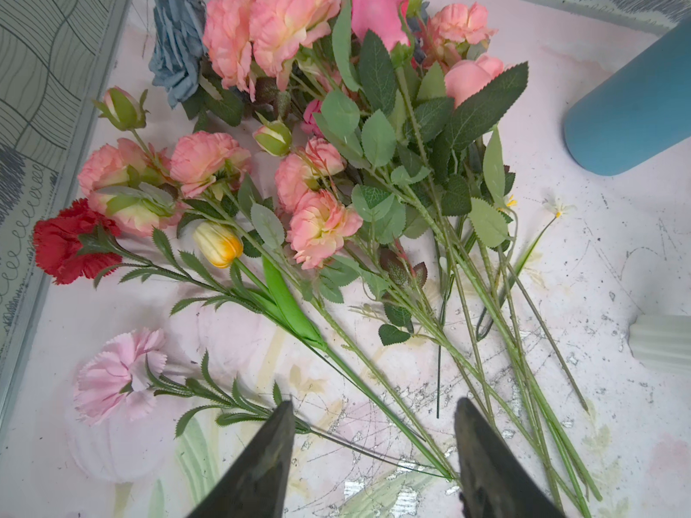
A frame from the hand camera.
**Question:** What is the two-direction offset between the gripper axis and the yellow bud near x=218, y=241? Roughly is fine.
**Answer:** left by 0.14m, then down by 0.02m

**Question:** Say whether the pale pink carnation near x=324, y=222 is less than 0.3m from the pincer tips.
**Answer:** yes

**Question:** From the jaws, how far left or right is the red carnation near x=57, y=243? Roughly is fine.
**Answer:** left by 0.25m

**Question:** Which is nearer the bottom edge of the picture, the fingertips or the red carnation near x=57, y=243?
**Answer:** the fingertips

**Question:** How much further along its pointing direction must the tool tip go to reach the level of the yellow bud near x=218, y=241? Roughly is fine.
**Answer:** 0.17m

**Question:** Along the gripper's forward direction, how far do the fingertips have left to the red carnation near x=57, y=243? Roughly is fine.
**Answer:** 0.14m

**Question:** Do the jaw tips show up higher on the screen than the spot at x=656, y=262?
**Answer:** no

